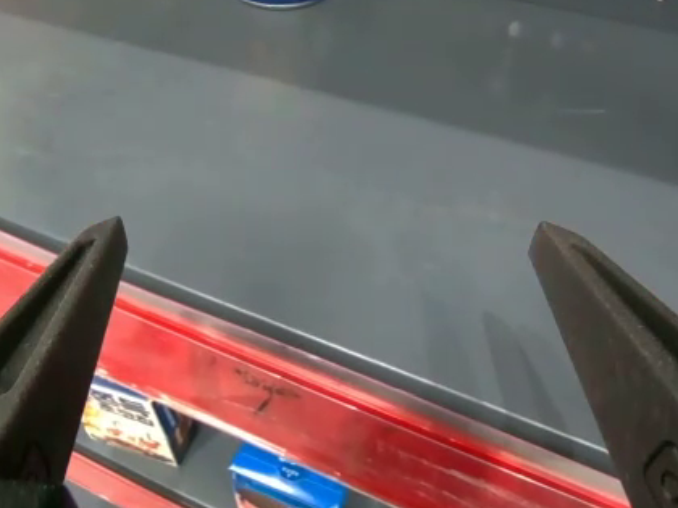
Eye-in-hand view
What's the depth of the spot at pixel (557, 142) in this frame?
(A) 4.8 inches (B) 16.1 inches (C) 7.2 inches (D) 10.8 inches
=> D
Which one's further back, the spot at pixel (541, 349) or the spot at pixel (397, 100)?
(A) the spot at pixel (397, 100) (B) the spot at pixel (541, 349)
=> A
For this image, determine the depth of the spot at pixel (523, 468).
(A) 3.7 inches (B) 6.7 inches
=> B
